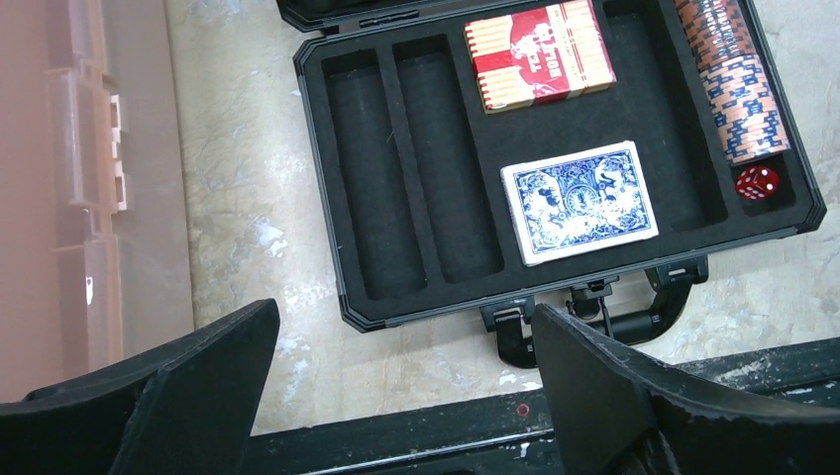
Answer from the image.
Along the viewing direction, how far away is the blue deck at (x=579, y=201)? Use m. Its depth is about 0.279 meters.
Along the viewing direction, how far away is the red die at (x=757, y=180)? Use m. Its depth is about 0.297 meters.
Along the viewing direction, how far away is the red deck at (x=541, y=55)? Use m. Its depth is about 0.291 meters.
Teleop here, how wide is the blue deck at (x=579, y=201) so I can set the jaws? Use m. I'd say 0.065 meters.
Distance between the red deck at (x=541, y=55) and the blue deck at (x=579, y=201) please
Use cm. Looks like 10.4 centimeters.
